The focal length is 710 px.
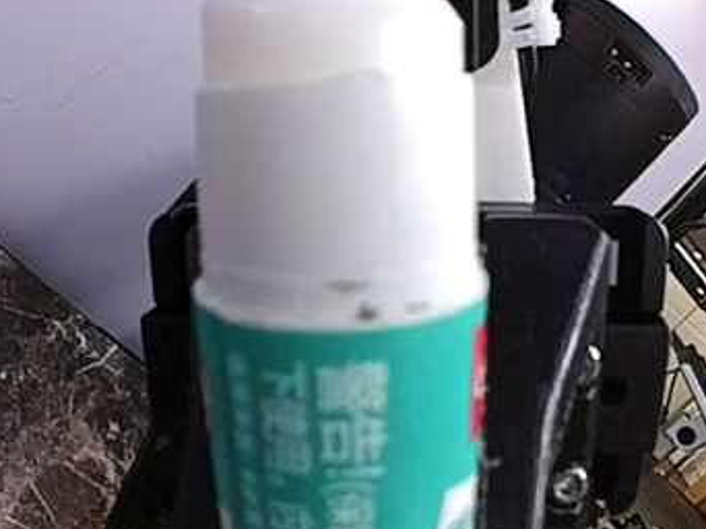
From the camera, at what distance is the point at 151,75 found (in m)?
0.676

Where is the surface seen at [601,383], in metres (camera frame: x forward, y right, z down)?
(0.128, 0.047, 0.022)

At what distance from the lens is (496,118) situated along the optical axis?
5.55 inches

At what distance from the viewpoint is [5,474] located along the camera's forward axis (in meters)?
0.438

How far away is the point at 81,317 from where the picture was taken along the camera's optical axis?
2.201ft

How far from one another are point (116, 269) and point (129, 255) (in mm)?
22

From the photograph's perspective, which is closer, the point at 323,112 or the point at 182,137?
the point at 323,112

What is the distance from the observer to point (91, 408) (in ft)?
1.871

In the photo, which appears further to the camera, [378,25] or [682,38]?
[682,38]

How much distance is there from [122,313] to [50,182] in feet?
0.534

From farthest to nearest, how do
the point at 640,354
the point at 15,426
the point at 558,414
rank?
1. the point at 15,426
2. the point at 640,354
3. the point at 558,414

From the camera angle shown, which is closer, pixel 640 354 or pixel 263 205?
pixel 263 205

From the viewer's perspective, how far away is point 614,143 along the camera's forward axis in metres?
0.188

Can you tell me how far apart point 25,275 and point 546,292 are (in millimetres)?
653

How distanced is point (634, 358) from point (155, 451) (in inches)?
20.52

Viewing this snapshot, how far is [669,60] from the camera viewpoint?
18.2 cm

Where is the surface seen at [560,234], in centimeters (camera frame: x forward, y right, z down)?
(10.7, 3.2, -0.5)

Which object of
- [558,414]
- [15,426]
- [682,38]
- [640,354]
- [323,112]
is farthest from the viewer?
[682,38]

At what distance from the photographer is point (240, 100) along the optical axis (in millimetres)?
50

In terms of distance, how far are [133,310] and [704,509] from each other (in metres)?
5.433

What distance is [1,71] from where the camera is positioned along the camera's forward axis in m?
0.667

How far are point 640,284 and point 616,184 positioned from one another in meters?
0.076

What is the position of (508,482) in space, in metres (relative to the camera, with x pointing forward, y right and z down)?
(0.070, 0.016, 0.022)
